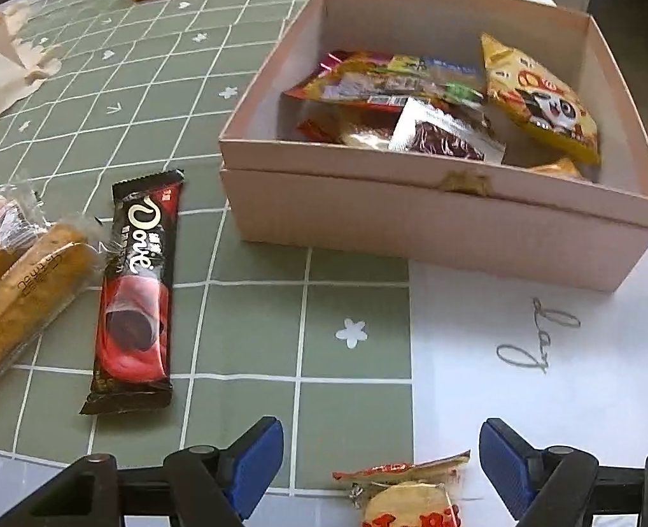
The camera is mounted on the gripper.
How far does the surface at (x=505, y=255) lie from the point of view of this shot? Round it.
21 cm.
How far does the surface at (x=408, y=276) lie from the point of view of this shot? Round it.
23 cm.
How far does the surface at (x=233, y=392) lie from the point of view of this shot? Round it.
20 cm.
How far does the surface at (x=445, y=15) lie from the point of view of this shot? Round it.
30 cm.
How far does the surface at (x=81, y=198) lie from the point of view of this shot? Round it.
28 cm.
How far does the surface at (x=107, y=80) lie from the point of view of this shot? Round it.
37 cm.
